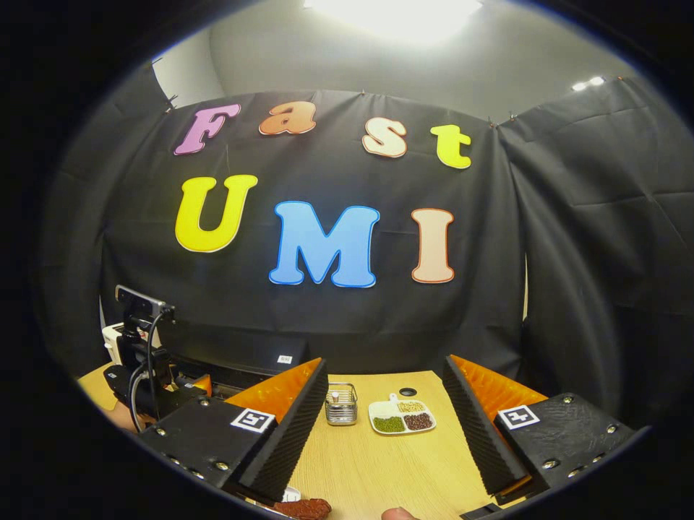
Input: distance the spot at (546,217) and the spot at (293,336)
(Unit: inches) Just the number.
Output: 41.1
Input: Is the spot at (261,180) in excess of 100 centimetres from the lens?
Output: No
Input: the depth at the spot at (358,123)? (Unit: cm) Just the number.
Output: 78.9
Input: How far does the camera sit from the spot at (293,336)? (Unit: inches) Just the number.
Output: 27.4
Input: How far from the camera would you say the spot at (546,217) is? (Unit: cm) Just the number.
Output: 63.0
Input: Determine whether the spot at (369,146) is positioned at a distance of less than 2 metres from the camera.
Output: Yes
